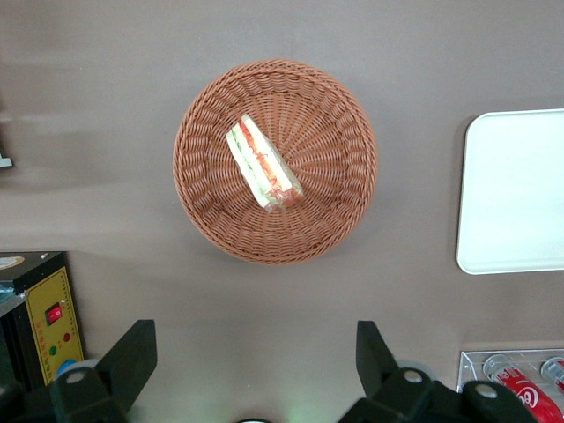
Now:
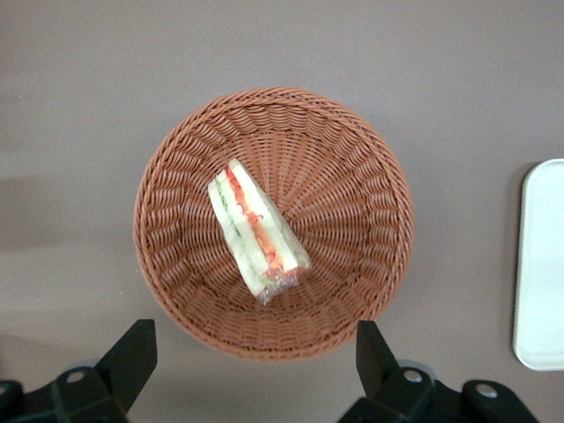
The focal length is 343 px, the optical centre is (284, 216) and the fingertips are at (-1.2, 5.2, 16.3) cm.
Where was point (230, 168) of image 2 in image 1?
[242, 121]
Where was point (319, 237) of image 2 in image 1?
[309, 174]
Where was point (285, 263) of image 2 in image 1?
[283, 185]
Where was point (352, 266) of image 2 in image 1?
[335, 196]
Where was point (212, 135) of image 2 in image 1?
[229, 96]
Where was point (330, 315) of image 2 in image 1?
[318, 232]
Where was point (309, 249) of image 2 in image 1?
[302, 183]
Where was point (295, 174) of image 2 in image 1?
[291, 125]
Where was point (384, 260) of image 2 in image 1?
[357, 190]
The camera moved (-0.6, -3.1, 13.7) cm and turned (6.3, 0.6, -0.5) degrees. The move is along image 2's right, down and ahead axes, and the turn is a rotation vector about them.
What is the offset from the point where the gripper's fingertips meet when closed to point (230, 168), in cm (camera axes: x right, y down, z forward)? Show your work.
Match in image 1: (242, 121)
Lens distortion: small, but there's too little parallax to triangulate reliably
Depth by eye ≈ 35.8 cm
Right of the camera = (x - centre x) · depth / focal length = (230 - 284) · 35.8 / 343 = -5.6 cm
Down from the camera = (y - centre y) · depth / focal length = (168 - 216) · 35.8 / 343 = -5.0 cm
Offset = (right, down, depth) - fingertips = (-5.6, -5.0, 35.8) - (-1.2, 5.2, 16.3) = (-4.4, -10.2, 19.5) cm
Between the fingers? no
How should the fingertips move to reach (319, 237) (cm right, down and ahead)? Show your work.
Match in image 1: (309, 174)
Lens distortion: small
Without the rotation = (309, 174) rotated by (-6.3, -0.6, 0.5) degrees = (305, 212)
Parallax in y = 212 - 237 = -25 px
Pixels from centre = 212 - 216 = -4 px
Depth = (focal length · move down - pixels from centre · move ahead) / parallax = (343 · (-3.1) - (-4) · 13.7) / (-25) = (-1063.3 - (-54.8)) / (-25) = -1008.5 / (-25) = 40.3 cm
Right of the camera = (x - centre x) · depth / focal length = (319 - 284) · 40.3 / 343 = 4.1 cm
Down from the camera = (y - centre y) · depth / focal length = (237 - 216) · 40.3 / 343 = 2.5 cm
Offset = (right, down, depth) - fingertips = (4.1, 2.5, 40.3) - (-1.2, 5.2, 16.3) = (5.3, -2.7, 24.0) cm
Between the fingers? no
